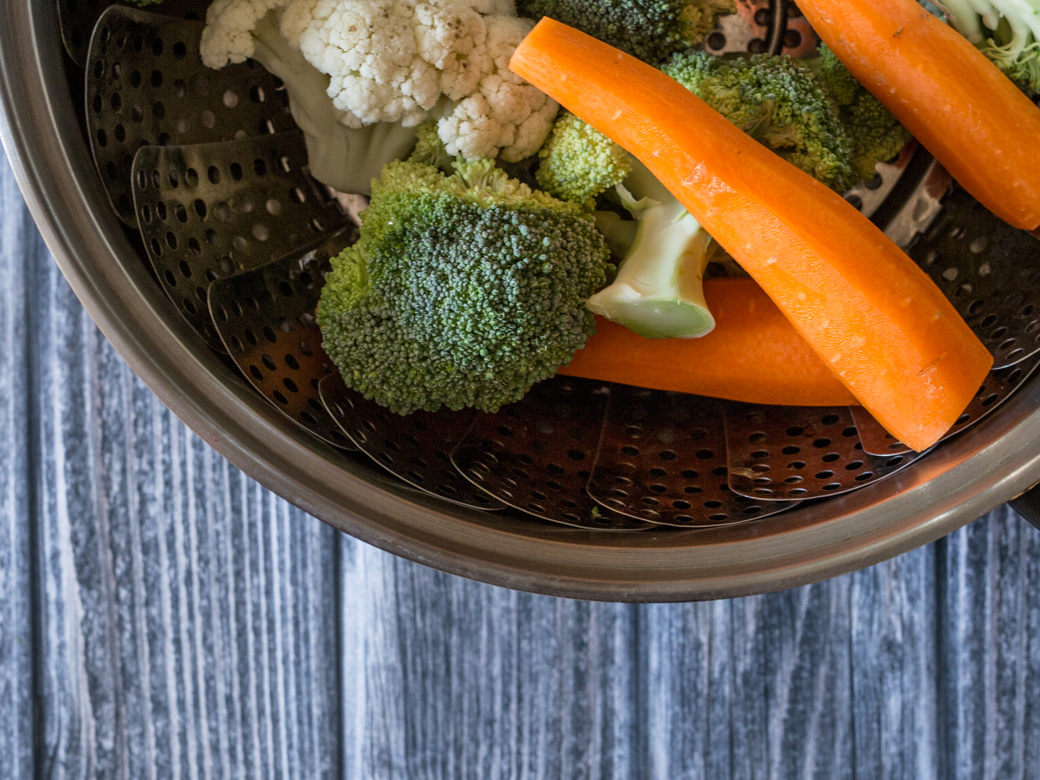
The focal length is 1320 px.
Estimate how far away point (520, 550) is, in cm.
24.2
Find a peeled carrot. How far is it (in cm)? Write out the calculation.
Position in the image: (780, 234)
Opposite edges: (542, 23), (966, 402)
Apparent span = √((966 − 542)² + (402 − 23)²) = 569 px
Physical span ≈ 11.4 cm
Distance = focal length × physical span / apparent span = 1320 × 11.4 / 569 = 26.4 cm
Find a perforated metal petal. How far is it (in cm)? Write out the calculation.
Position in the image: (166, 95)
Opposite edges: (83, 95), (287, 99)
Apparent span = √((287 − 83)² + (99 − 95)²) = 204 px
Physical span ≈ 4.2 cm
Distance = focal length × physical span / apparent span = 1320 × 4.2 / 204 = 27.2 cm
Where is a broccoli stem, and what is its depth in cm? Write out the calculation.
Position in the image: (659, 266)
Opposite edges: (653, 175), (661, 337)
Apparent span = √((661 − 653)² + (337 − 175)²) = 162 px
Physical span ≈ 3.4 cm
Distance = focal length × physical span / apparent span = 1320 × 3.4 / 162 = 27.7 cm
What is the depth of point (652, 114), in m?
0.26
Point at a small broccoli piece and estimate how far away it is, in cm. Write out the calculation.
Position in the image: (460, 288)
Opposite edges: (323, 344), (601, 236)
Apparent span = √((601 − 323)² + (344 − 236)²) = 298 px
Physical span ≈ 5.9 cm
Distance = focal length × physical span / apparent span = 1320 × 5.9 / 298 = 26.1 cm
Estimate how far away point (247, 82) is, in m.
0.29
